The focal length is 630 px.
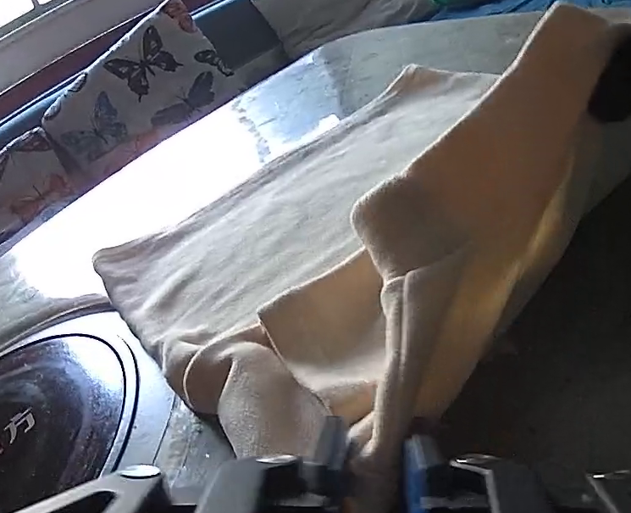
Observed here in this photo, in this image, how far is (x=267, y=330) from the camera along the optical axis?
0.23m

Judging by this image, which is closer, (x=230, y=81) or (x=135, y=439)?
(x=135, y=439)

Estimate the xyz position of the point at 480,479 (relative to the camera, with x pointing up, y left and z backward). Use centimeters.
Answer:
(-3.9, -2.8, -10.2)

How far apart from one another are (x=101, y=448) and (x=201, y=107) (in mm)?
1850

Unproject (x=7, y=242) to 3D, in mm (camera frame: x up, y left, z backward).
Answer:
(46, 875, -1631)

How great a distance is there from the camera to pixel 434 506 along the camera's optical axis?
0.10 meters

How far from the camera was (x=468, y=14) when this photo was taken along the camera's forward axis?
201.8 cm

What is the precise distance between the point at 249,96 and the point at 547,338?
56.5cm

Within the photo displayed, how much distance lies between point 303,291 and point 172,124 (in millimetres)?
1828

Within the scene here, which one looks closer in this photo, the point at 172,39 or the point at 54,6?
the point at 172,39

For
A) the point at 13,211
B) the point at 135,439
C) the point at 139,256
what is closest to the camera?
the point at 135,439

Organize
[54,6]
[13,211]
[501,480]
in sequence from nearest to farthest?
1. [501,480]
2. [13,211]
3. [54,6]

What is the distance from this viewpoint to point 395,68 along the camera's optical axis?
1.902ft

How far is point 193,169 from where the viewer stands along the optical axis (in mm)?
553

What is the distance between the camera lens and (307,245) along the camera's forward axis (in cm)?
32.4

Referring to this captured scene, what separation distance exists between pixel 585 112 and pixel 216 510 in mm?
178

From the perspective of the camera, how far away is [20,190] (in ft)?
5.68

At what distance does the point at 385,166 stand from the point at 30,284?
0.31 m

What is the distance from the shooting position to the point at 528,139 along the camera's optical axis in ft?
0.64

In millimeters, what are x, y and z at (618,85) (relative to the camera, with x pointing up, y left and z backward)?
(60, -103, -192)

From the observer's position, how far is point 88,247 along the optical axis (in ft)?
1.63

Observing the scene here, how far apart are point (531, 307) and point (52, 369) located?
27.5 centimetres

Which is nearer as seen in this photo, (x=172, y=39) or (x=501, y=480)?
(x=501, y=480)
